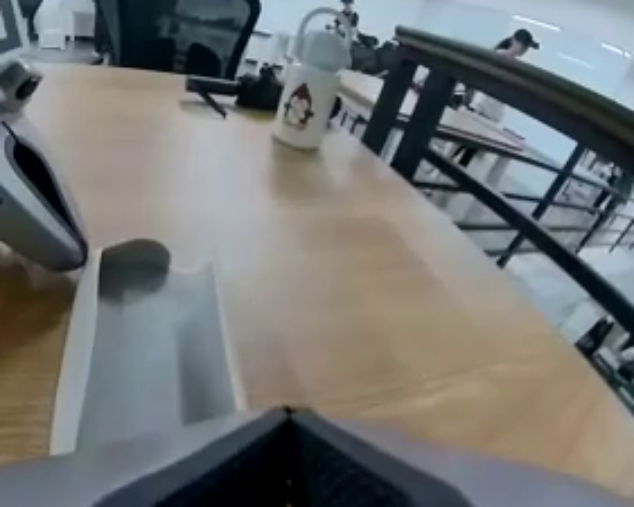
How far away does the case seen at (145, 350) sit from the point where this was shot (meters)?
0.186 m

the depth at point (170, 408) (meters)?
0.165 m

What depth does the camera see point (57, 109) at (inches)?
15.7 in

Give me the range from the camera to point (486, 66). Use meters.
0.546 m

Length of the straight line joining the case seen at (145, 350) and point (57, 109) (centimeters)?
45.0 cm

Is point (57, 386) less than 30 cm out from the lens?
yes

